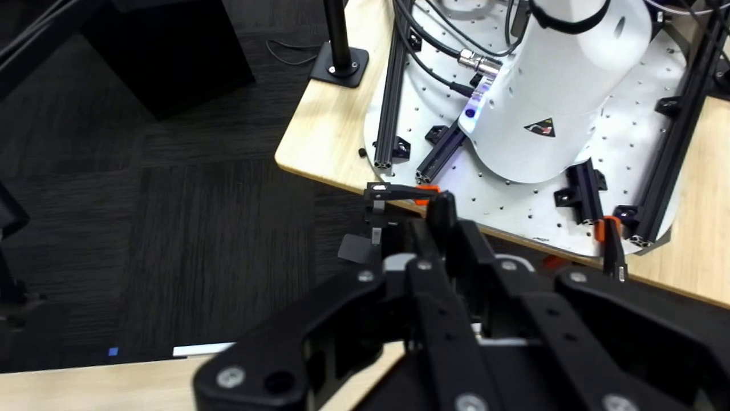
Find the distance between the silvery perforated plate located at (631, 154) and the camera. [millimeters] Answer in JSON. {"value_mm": 626}
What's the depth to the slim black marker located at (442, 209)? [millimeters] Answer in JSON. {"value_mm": 161}
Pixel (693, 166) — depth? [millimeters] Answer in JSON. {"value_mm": 628}
